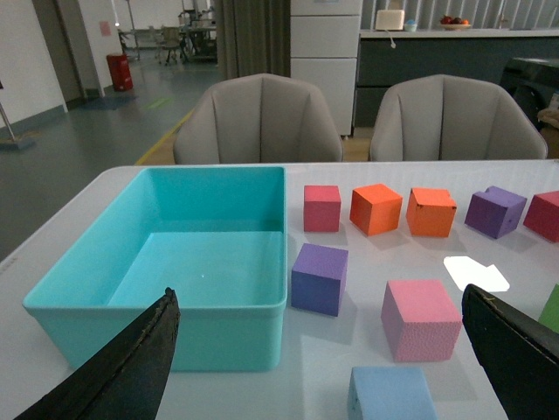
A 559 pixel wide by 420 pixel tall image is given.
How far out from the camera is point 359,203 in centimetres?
57.7

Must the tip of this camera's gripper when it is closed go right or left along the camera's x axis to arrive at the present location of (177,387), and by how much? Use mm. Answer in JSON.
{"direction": "left", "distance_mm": 111}

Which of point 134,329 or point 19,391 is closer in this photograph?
point 134,329

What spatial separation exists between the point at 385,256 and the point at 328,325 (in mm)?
171

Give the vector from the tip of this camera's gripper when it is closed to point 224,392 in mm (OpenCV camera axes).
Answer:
(-63, 155, 242)

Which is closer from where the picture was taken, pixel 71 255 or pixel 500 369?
pixel 500 369

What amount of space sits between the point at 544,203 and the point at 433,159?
1.727 feet

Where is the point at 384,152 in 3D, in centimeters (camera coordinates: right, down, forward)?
(29.5, -17.3, 97.5)

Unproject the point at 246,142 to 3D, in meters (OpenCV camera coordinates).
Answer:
(-0.097, -0.214, 1.033)

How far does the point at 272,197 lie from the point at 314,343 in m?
0.271

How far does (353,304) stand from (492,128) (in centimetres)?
84.9

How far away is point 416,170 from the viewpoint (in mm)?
830

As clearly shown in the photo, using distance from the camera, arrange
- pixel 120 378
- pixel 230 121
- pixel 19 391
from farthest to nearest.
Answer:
pixel 230 121
pixel 19 391
pixel 120 378

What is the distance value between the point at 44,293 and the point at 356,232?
444mm

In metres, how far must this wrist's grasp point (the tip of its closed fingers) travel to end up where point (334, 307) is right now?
0.333

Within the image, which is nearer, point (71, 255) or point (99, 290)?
point (71, 255)

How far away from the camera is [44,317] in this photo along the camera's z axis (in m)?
0.307

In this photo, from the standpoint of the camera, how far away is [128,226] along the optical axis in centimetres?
50.6

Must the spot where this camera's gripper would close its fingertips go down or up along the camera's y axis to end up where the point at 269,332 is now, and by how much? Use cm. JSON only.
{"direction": "down", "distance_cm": 8.7}

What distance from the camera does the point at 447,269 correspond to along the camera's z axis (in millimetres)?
505

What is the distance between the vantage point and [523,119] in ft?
3.179

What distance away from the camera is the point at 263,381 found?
0.354m

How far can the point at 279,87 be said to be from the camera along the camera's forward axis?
101.0 centimetres

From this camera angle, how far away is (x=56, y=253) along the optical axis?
0.556 metres

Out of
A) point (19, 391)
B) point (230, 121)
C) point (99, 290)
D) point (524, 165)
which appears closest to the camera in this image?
point (19, 391)

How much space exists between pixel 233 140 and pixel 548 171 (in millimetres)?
808

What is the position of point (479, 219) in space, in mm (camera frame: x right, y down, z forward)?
(333, 8, 575)
